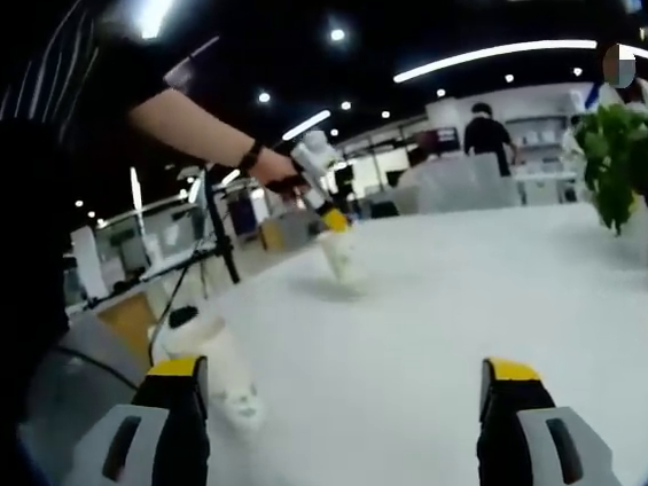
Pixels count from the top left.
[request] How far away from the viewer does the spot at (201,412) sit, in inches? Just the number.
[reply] 2.7
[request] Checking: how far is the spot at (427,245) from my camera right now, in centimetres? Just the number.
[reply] 63.6
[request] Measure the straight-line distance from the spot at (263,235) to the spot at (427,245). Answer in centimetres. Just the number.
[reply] 515.5
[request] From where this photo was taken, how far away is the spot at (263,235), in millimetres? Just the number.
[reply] 5503
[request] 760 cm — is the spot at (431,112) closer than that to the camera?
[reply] Yep
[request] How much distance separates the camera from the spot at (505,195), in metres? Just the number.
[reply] 0.851
